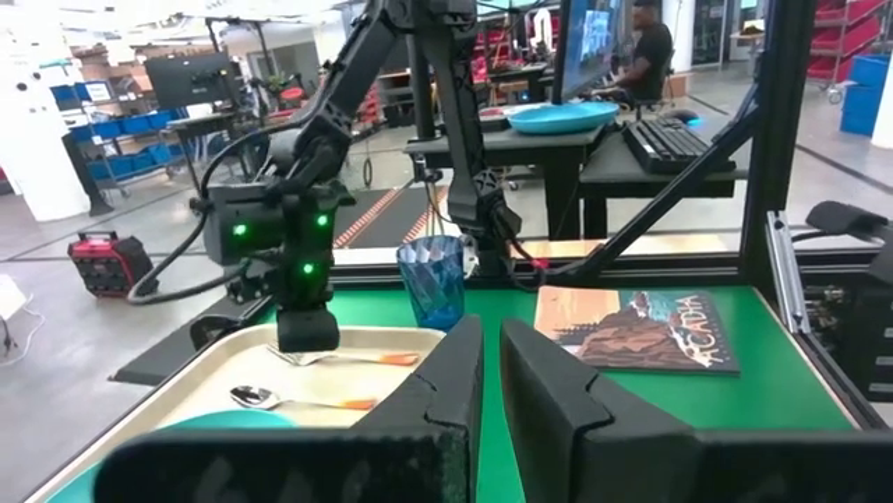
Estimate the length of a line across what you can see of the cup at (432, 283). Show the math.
Physical size ≈ 7.3 cm
Opposite edges: (406, 285), (462, 282)
Size in the image = √((462 − 406)² + (285 − 282)²) = 56 px
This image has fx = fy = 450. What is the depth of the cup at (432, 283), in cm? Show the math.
Distance = focal length × physical size / size in the image = 450 × 7.3 / 56 = 58.7 cm
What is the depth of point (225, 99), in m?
4.514
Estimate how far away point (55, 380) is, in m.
2.339
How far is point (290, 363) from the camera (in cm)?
59.0
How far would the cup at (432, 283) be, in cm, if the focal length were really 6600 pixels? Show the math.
Distance = focal length × physical size / size in the image = 6600 × 7.3 / 56 = 860.4 cm
